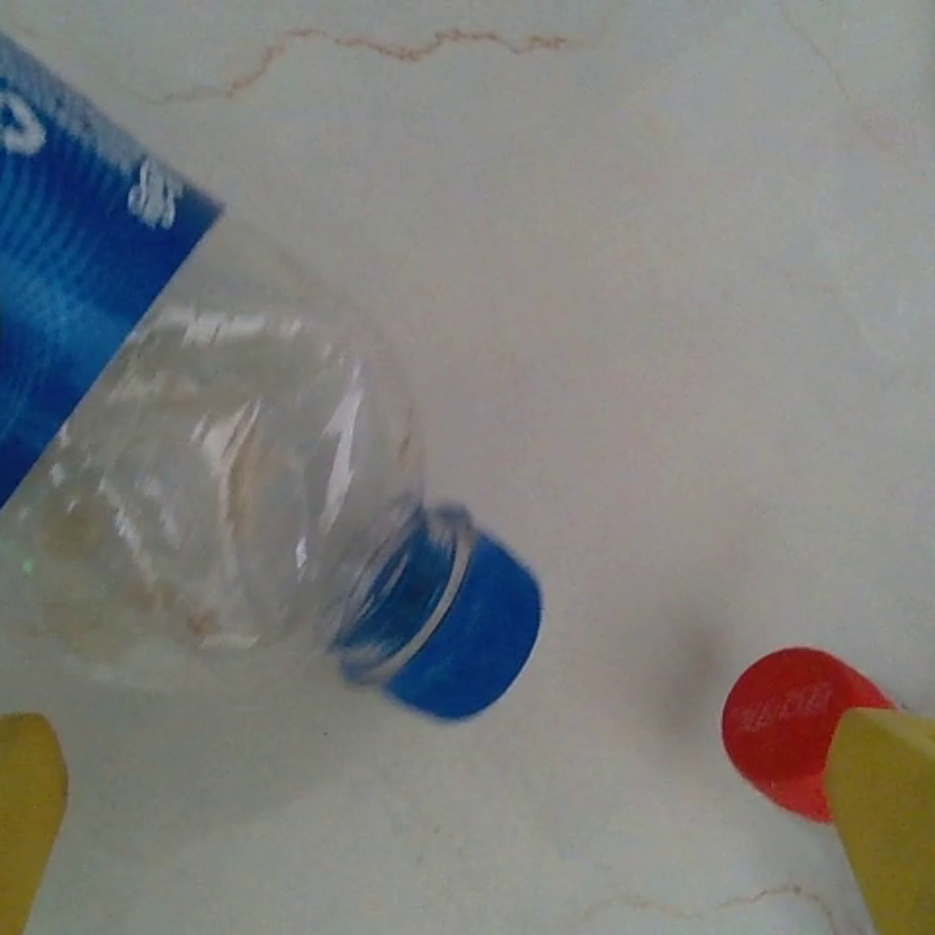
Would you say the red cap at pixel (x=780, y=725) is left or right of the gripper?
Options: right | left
right
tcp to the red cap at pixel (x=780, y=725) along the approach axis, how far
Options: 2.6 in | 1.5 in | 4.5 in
1.5 in
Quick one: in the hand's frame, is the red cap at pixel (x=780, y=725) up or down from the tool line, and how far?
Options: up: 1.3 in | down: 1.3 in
down: 1.3 in
